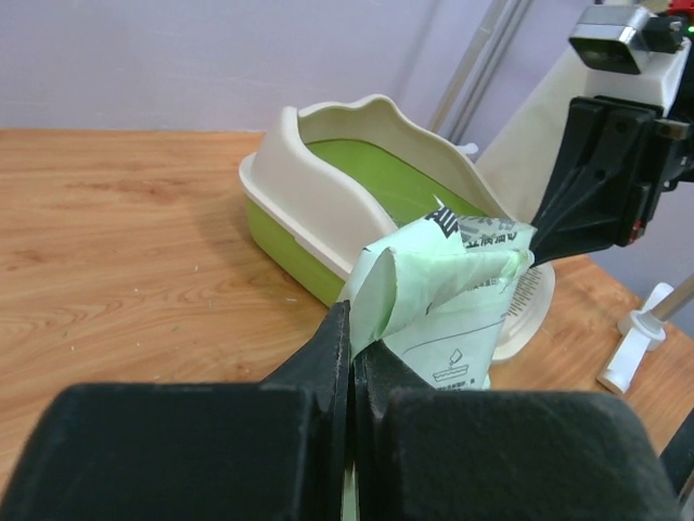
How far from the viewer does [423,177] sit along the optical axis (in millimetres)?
618

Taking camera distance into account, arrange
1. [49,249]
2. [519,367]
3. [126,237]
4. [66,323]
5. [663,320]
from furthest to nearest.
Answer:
[663,320], [519,367], [126,237], [49,249], [66,323]

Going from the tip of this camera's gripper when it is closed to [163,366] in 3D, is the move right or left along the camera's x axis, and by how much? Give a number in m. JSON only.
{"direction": "left", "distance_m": 0.158}

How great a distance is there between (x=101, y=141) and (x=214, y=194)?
17.1 cm

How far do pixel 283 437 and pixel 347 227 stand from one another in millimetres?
361

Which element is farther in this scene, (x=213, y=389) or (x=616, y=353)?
(x=616, y=353)

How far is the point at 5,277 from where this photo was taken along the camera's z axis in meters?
0.365

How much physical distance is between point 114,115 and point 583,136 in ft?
1.902

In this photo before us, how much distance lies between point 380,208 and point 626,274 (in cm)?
66.0

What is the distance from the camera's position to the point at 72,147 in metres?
0.528

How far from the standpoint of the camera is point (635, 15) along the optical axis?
0.247m

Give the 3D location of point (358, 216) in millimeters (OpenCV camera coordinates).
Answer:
(4, -43, 383)

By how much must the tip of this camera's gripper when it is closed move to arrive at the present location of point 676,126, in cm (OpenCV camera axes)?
(20.2, -10.5, 11.2)

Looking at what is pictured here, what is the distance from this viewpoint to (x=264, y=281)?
0.465 metres

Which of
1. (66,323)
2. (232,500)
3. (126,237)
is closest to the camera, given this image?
(232,500)

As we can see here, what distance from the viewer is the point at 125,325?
0.369 meters

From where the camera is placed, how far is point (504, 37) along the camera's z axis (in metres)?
0.895

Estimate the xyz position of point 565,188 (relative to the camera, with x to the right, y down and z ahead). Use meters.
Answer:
(0.152, -0.055, 0.302)

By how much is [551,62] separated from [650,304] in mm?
511

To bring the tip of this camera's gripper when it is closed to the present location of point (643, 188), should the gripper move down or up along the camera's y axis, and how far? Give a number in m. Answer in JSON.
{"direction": "up", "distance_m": 0.071}

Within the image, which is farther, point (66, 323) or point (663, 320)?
point (663, 320)

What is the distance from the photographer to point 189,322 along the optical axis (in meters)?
0.393

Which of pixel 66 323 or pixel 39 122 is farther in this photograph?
pixel 39 122

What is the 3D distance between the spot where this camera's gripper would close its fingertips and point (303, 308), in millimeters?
311

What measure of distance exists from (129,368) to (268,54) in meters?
0.509

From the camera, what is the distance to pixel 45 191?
17.98 inches

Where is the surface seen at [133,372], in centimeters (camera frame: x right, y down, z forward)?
(-17.8, 8.7, 34.0)
